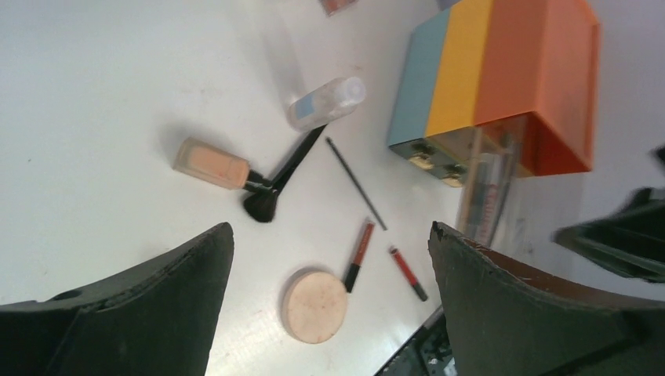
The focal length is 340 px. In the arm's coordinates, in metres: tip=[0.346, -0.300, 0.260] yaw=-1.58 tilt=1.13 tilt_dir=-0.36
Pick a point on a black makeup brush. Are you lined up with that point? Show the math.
Black makeup brush: at (259, 204)
Going straight down, the gripper lands at: (193, 232)
Gap right in the picture ≈ 0.067 m
Gap up in the picture ≈ 0.033 m
Picture right, in the arm's axes = (cos(yaw), sin(yaw)) = (cos(-1.58), sin(-1.58)) = (-0.009, -1.000)
Picture up, in the arm's axes = (-sin(yaw), cos(yaw)) = (1.000, -0.009)
Move = gap right · picture right + gap up · picture up = 0.067 · (-0.009, -1.000) + 0.033 · (1.000, -0.009) = (0.032, -0.067) m
Target = tip + move = (0.346, -0.300) + (0.032, -0.067) = (0.378, -0.367) m
Distance to move = √(0.032² + (-0.067)²) = 0.074 m
Lined up (within 0.02 m)? 0.074 ≥ 0.02, so no
